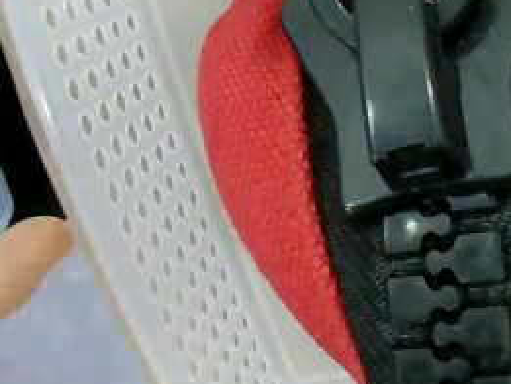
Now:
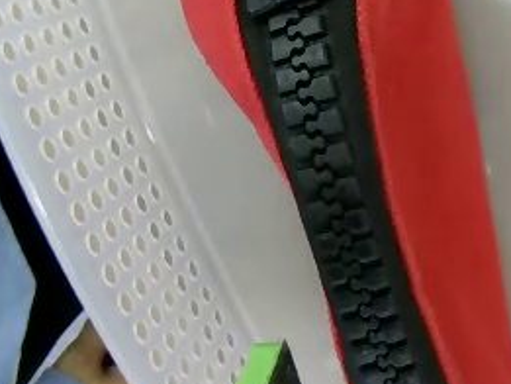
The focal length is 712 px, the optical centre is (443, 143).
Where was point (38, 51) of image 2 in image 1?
out of view
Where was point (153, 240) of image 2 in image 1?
[158, 160]
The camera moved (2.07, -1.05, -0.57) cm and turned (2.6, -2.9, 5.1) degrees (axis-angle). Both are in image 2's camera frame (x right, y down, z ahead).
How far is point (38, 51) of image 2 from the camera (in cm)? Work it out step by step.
In image 1: out of view, so can't triangulate
Estimated depth ≈ 21.4 cm
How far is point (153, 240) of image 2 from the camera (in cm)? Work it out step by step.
In image 1: (158, 160)
Lens distortion: too large to triangulate
Estimated depth ≈ 25.1 cm
